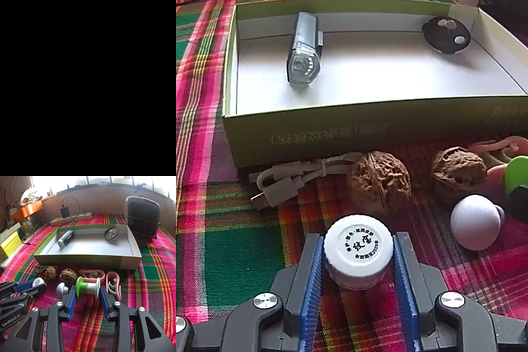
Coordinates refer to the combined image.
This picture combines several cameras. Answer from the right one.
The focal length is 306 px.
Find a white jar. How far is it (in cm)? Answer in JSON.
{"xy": [358, 257], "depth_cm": 10.9}
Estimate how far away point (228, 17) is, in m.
0.268
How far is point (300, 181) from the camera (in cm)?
14.1
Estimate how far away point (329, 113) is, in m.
0.140
